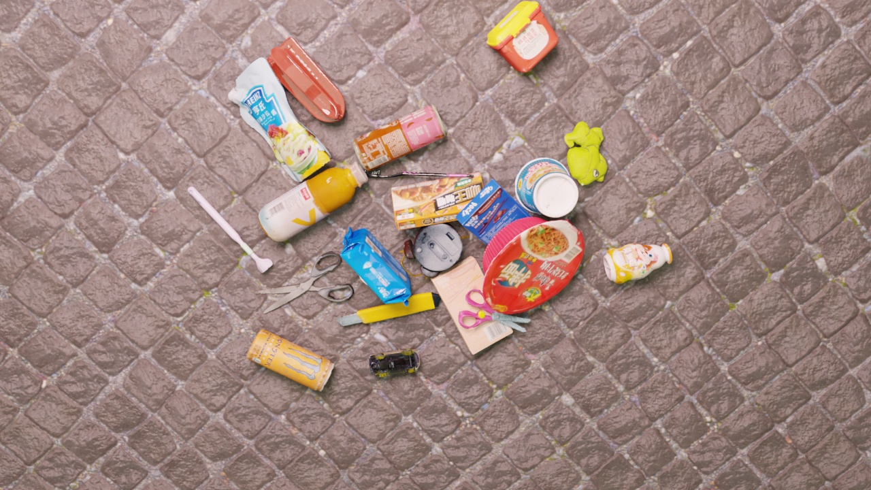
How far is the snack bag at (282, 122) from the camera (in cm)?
100.6
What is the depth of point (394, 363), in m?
1.105
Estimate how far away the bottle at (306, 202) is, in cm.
103.4
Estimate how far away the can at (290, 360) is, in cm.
110.6
